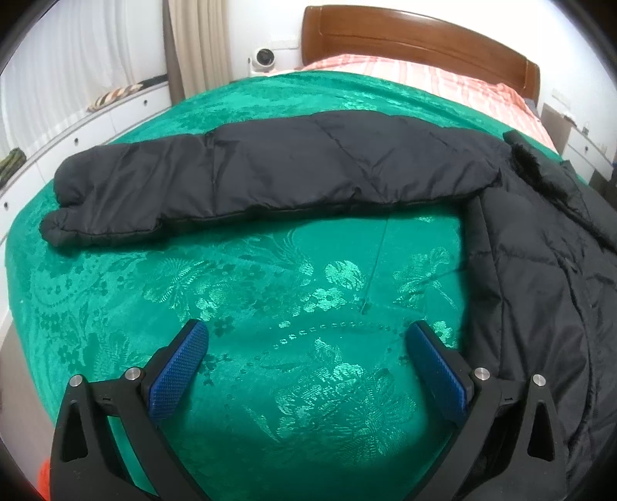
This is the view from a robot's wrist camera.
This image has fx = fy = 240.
Question: Which is the closer of the two, point x=385, y=271 or point x=338, y=163?
Answer: point x=385, y=271

Question: Let me check the distance from point x=157, y=228 to point x=263, y=209. (Unit: cm) Digits only.
Answer: 7.1

Question: Estimate the distance from the camera to point x=416, y=263. (Unit: cm) Digits only.
Answer: 13.0

Question: Work out how far point x=385, y=271 is from point x=416, y=263. (Unit: cm) Digits only.
Answer: 2.2

Question: In this image, which is closer: point x=315, y=367 or point x=179, y=202?
Answer: point x=315, y=367

Question: How far back from the lens is point x=157, y=228? (Unit: cm) Digits only.
Answer: 13.1

Question: From the camera, how far is point x=263, y=209? (Unit: cm) Digits only.
Answer: 13.4

